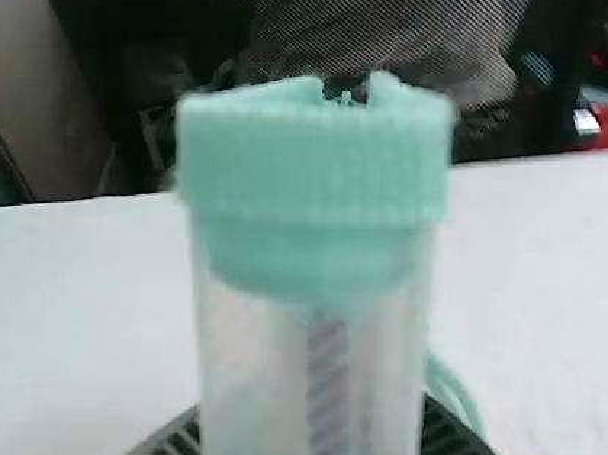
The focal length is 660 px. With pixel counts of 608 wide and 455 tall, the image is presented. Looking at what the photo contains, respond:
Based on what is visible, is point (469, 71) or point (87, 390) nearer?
point (87, 390)

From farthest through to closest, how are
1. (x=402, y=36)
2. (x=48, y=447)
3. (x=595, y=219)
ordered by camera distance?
(x=402, y=36) > (x=595, y=219) > (x=48, y=447)

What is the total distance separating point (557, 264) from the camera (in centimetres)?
40.2

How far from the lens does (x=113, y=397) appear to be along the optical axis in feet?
1.060

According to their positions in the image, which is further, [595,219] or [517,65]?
[517,65]

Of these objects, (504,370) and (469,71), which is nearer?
(504,370)

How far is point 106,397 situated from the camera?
1.059 ft

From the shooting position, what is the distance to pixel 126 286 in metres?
0.382

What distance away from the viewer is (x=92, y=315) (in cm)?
36.4

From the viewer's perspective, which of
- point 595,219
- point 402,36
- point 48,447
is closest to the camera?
point 48,447

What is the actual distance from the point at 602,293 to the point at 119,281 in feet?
0.919

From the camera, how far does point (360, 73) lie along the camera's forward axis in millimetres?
705

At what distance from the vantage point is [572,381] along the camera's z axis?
334 millimetres

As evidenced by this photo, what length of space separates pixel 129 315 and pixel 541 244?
0.254m

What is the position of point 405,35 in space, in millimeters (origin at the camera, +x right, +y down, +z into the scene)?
(103, -195, 685)

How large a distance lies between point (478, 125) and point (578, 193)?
29.8 centimetres

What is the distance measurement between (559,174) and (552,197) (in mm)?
27

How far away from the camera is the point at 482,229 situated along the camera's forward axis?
0.426m

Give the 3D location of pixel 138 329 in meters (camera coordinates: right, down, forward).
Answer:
(-0.090, 0.056, 0.356)

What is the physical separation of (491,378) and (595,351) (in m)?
0.062

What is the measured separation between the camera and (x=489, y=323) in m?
0.364

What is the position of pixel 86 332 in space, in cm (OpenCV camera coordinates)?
(-11.8, 5.7, 35.4)

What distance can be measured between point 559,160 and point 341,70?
29.1cm
